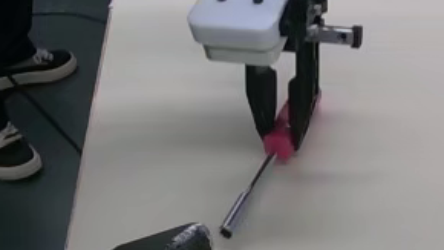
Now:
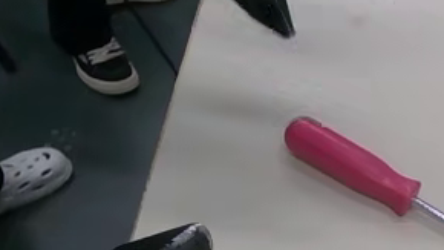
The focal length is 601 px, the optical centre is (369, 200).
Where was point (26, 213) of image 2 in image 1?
out of view
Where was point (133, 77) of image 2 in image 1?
[35, 159]
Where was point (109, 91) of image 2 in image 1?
[10, 176]
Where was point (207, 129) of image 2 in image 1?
[119, 193]
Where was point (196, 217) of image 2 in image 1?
out of view
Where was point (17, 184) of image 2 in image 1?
out of view
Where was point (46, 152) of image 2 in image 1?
out of view
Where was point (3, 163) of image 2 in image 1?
out of view
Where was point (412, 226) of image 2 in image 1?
out of view
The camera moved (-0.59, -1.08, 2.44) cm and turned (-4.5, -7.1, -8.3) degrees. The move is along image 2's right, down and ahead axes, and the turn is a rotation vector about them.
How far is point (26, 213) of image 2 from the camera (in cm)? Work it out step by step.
In image 1: out of view, so can't triangulate
Depth by eye ≈ 113.7 cm
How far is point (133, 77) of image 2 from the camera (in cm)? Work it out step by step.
In image 1: (35, 159)
Lens distortion: small
Without the rotation = (35, 159) rotated by (4.5, 7.1, 8.3) degrees = (135, 74)
Disparity in y = 74 - 77 = -3 px, too small to triangulate
Depth by eye ≈ 137.2 cm
